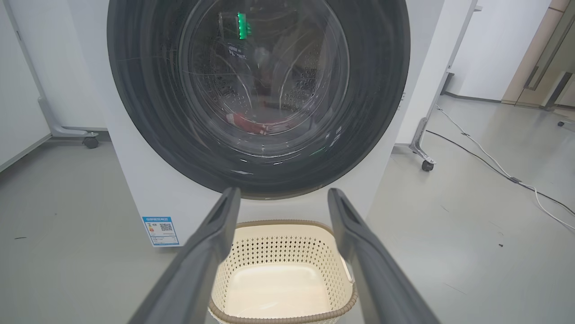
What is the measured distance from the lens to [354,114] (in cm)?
39.5

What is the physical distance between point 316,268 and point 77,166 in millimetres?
1023

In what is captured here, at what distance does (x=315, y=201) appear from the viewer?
53.2 centimetres

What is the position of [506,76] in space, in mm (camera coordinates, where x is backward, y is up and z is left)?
(-2406, 1142, -2554)

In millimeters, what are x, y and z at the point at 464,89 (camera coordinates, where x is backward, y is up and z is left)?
(-2473, 990, -2072)

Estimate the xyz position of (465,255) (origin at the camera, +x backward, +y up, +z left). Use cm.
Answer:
(-66.0, -25.4, -55.2)

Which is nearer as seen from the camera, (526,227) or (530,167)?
(526,227)

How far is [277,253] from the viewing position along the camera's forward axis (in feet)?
1.814

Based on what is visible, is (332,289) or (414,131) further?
(414,131)

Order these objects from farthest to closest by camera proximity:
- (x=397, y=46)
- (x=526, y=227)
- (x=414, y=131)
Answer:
1. (x=414, y=131)
2. (x=526, y=227)
3. (x=397, y=46)

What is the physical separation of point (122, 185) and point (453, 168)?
1.533 meters

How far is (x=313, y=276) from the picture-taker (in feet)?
1.807

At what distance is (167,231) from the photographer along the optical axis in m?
0.524

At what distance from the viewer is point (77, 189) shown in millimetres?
747

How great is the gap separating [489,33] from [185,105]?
3199mm

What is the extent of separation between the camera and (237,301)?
1.583ft

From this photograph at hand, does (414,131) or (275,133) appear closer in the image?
(275,133)

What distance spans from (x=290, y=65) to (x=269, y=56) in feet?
0.146

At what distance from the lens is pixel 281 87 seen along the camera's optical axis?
0.445 metres

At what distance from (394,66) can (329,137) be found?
156mm

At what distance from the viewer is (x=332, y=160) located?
425mm

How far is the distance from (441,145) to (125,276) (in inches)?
66.85

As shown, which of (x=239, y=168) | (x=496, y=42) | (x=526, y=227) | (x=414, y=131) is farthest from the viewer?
(x=496, y=42)
